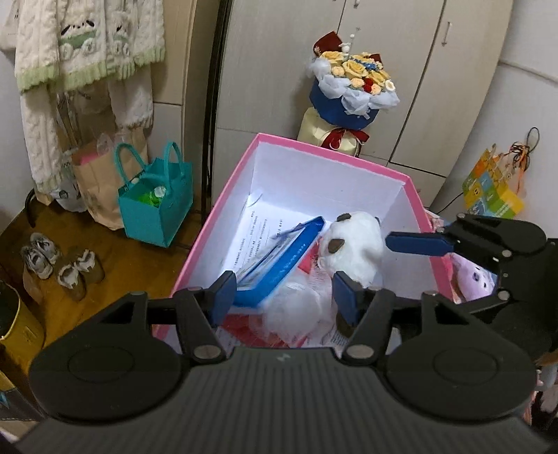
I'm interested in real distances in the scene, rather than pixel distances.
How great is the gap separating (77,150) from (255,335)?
40.57 inches

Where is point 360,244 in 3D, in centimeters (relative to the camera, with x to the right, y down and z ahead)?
(8.2, 3.1, 26.0)

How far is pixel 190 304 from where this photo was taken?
0.087 metres

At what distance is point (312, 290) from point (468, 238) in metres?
0.144

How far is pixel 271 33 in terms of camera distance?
0.693 metres

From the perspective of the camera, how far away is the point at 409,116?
87.2 centimetres

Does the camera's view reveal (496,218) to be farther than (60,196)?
No

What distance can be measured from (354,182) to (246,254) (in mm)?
164

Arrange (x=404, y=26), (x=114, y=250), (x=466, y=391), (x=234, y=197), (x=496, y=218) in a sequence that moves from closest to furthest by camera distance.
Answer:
(x=466, y=391) → (x=496, y=218) → (x=234, y=197) → (x=404, y=26) → (x=114, y=250)

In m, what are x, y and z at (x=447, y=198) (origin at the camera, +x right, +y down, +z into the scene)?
(0.796, -0.079, 1.058)

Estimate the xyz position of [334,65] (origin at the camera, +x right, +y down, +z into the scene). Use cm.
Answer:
(13.4, -37.5, 56.8)

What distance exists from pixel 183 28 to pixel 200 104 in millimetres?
387

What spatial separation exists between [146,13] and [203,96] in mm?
526

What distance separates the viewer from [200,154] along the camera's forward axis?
1.236 meters

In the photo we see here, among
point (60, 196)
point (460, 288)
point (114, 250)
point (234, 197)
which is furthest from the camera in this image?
point (114, 250)

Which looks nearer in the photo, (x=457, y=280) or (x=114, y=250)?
(x=457, y=280)

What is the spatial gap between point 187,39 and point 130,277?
970 millimetres

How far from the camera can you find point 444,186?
109.1 cm

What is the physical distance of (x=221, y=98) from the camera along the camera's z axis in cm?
84.2

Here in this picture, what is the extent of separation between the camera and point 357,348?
6.0cm

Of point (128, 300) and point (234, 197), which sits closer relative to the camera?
point (128, 300)

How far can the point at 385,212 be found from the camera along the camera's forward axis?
1.134 ft

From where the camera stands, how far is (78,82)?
18.83 inches
